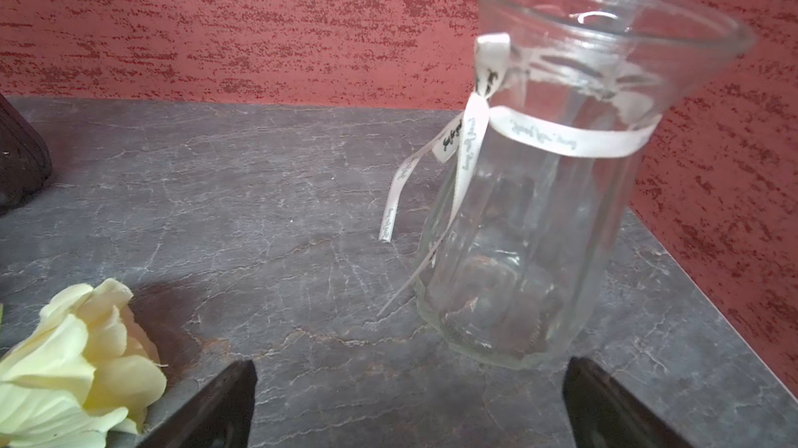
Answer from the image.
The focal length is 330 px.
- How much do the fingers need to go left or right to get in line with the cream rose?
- Lining my fingers up with the cream rose takes a sideways move of 133 mm left.
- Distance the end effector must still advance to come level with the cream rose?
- Counting only the direction the gripper points, the cream rose is ahead of the jaw tips by 23 mm.
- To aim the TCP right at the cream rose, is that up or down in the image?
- As shown by the wrist cam, the gripper reaches the cream rose in aim by moving down.
